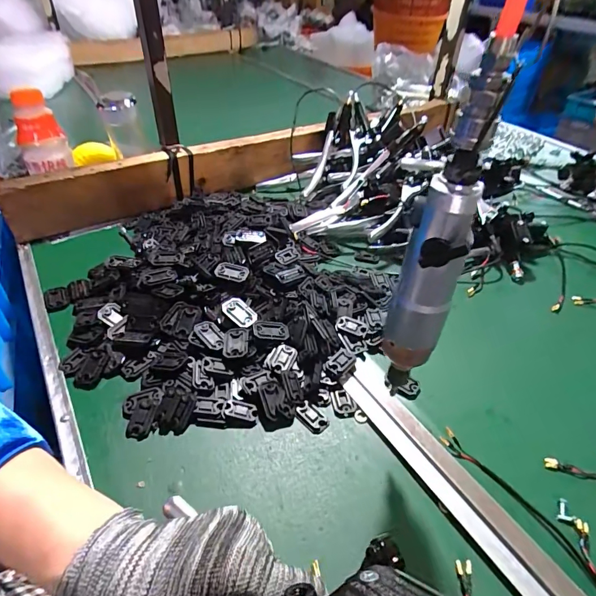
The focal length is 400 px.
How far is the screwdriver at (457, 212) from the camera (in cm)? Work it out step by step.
Opposite edges: (494, 38), (400, 385)
Real size parallel to the image plane ≈ 23.2 cm
Size in pixels = √((494 - 400)² + (385 - 38)²) = 360 px
Depth = focal length · real size / size in pixels = 400 · 23.2 / 360 = 25.8 cm
